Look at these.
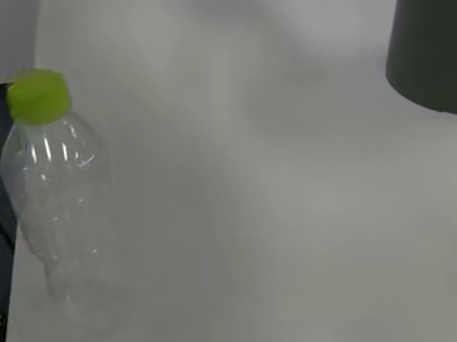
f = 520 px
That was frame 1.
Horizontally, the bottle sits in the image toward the left.
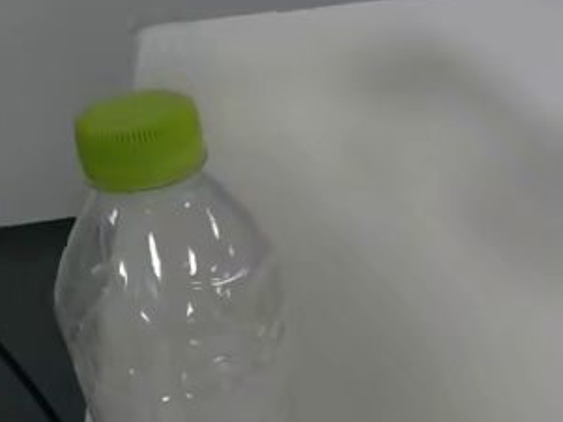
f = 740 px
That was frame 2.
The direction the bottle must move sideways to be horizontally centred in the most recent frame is right.
